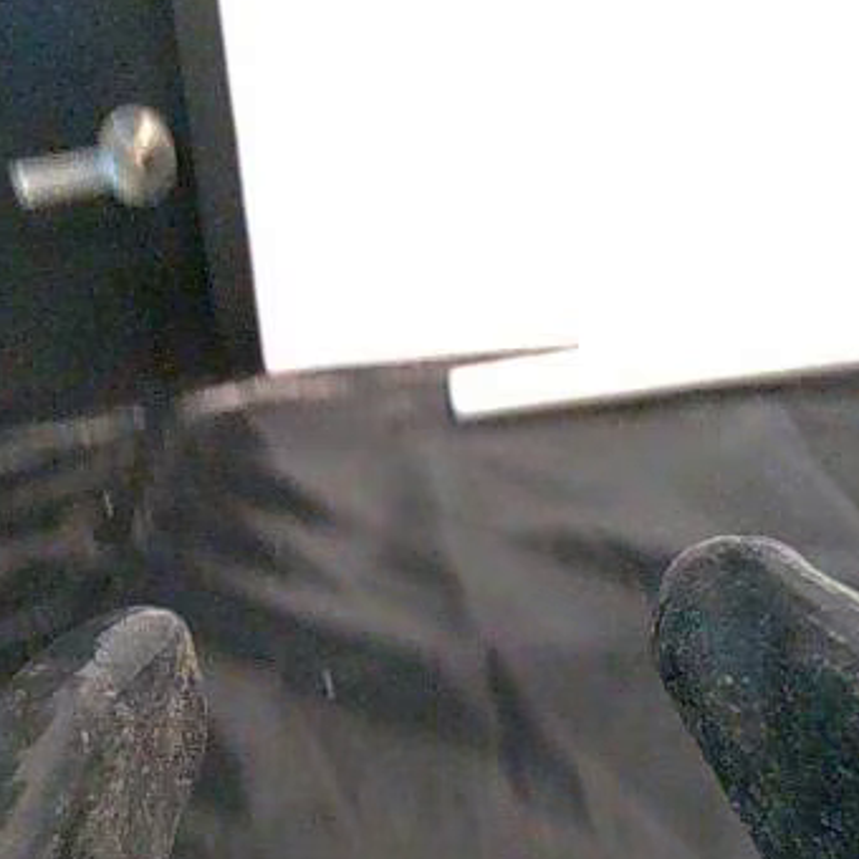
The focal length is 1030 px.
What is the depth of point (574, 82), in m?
0.684
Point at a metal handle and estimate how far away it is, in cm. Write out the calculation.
Position in the image: (130, 168)
Edge pixels: (26, 158), (175, 154)
Apparent size = √((175 - 26)² + (158 - 154)²) = 149 px
Actual size ≈ 11.4 cm
Depth = focal length × actual size / apparent size = 1030 × 11.4 / 149 = 78.8 cm
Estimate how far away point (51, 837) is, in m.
0.065
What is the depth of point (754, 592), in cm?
8.7
